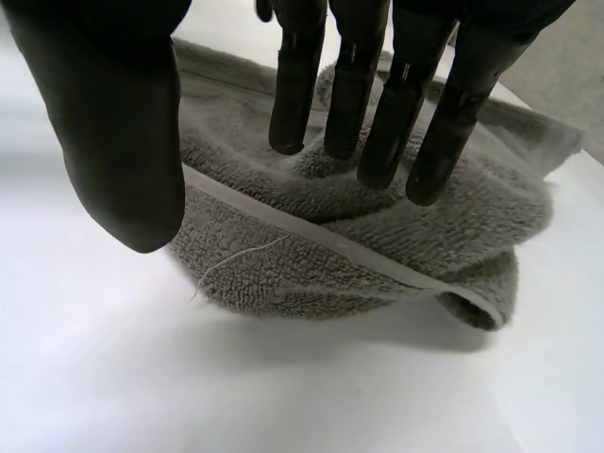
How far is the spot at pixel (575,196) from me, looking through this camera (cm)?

Around 48.3 centimeters.

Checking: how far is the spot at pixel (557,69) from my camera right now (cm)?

Around 68.4 centimeters.

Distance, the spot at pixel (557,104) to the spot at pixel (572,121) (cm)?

Around 4.6 centimeters.

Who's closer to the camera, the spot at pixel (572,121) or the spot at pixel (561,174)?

The spot at pixel (561,174).

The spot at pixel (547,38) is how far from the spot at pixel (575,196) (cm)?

Around 40.0 centimeters.

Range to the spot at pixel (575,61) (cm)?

Around 65.8 centimeters.

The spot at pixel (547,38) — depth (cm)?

Around 70.0 centimeters.

